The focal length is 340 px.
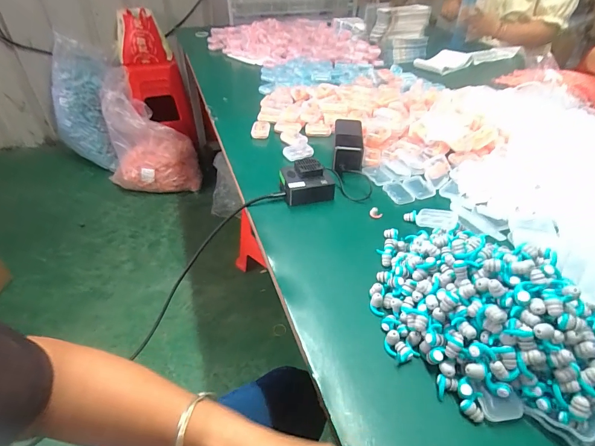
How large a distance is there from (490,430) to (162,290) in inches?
49.58

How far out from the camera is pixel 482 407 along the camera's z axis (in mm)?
312

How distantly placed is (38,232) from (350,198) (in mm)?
1819

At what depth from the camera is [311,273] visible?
0.450 metres

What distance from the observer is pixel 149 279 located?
55.38 inches

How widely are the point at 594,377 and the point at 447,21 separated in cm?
143.6

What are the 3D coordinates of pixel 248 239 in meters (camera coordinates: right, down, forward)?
(-0.196, 0.066, 1.369)

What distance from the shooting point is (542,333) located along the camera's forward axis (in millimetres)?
300

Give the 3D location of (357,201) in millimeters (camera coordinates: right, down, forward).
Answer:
(99, -36, 568)

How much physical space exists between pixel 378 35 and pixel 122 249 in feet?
4.418

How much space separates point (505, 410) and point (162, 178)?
185.7cm

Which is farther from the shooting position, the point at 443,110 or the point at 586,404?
the point at 443,110

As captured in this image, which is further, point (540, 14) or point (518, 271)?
point (540, 14)

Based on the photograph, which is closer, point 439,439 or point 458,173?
point 439,439

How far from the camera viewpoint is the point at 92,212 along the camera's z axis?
183.6 cm

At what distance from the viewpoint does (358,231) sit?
0.516 metres

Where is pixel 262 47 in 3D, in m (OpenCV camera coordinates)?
(-0.129, -0.656, 1.280)

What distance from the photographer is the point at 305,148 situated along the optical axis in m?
0.675

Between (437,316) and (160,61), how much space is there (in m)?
2.217

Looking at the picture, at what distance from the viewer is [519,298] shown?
32.0 cm

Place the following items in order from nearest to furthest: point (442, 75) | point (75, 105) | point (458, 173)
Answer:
point (458, 173) → point (442, 75) → point (75, 105)

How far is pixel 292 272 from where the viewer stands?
45.2cm

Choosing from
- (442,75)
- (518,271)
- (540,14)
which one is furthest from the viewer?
(540,14)
